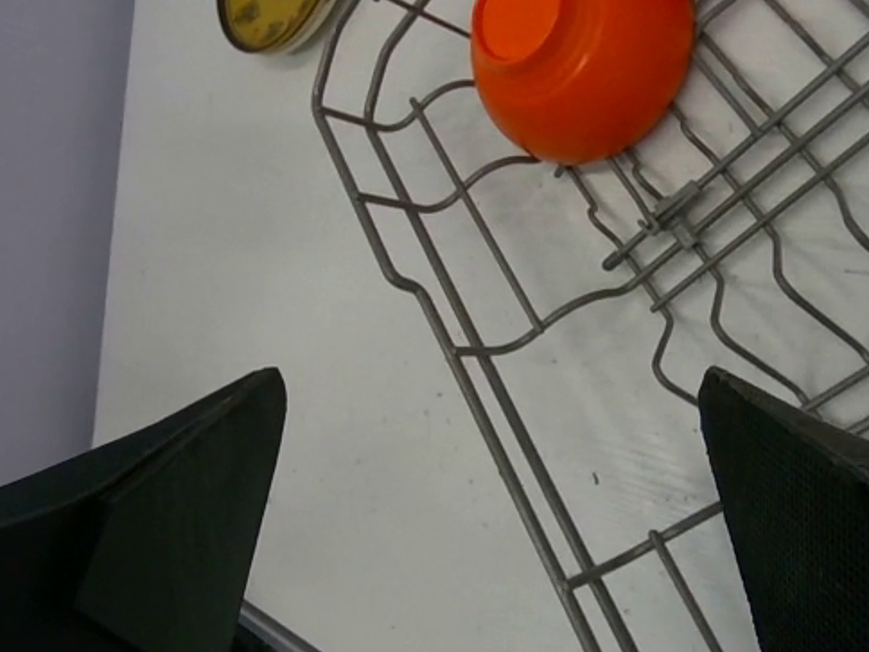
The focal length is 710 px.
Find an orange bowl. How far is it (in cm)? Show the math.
Pixel: (584, 18)
Edges: (475, 79), (692, 7)
Span in pixels = √((692 - 475)² + (79 - 7)²) = 229 px
Physical span ≈ 9.9 cm
Depth = focal length × physical span / span in pixels = 710 × 9.9 / 229 = 30.7 cm
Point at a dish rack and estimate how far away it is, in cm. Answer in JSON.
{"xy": [828, 230], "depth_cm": 27.3}
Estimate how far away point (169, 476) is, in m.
0.097
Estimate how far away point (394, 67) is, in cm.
44.9
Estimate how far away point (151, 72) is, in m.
0.680
